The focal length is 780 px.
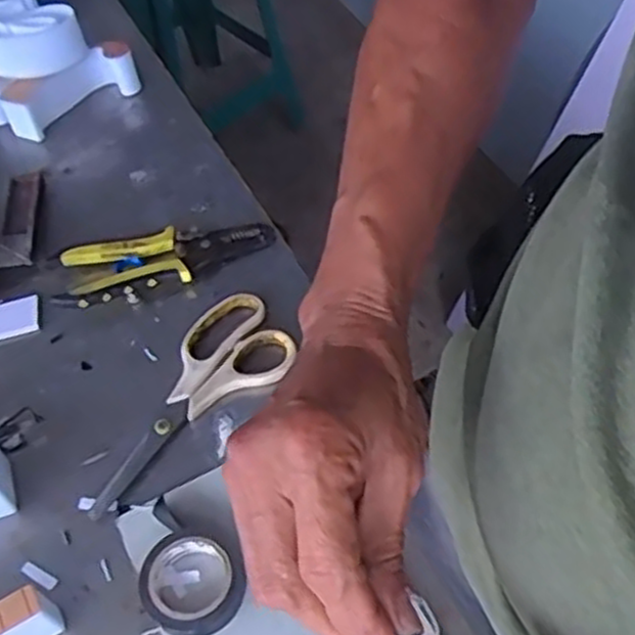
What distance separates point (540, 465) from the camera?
0.927 ft

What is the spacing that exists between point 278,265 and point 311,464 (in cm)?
36.2

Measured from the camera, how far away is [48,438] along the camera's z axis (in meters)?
0.539

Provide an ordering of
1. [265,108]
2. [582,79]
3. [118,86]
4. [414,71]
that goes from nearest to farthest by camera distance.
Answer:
[414,71]
[118,86]
[582,79]
[265,108]

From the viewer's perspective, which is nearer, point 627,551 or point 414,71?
point 627,551

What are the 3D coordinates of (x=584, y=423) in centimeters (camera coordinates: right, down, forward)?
(8.7, 3.5, 25.5)

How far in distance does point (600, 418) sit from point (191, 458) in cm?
32.6

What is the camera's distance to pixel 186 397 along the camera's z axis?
54.2 cm

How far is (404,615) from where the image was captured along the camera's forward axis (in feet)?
0.953

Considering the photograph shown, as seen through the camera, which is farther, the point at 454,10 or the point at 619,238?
the point at 454,10

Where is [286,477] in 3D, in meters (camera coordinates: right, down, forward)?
(-0.011, 0.056, 0.273)

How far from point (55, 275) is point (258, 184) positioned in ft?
3.535

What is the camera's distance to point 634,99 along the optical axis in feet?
0.917

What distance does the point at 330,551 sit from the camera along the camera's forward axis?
270 millimetres

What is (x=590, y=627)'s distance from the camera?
0.277 meters

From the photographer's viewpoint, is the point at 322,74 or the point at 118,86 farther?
the point at 322,74

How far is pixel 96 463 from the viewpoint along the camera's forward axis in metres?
0.525

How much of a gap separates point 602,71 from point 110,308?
2.747ft

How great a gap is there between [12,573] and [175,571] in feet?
0.345

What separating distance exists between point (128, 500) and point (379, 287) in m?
0.259

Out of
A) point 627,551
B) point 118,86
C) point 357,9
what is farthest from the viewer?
point 357,9

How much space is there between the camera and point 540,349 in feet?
0.979

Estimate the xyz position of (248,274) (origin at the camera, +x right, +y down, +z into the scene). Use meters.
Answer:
(-0.053, -0.034, 0.614)
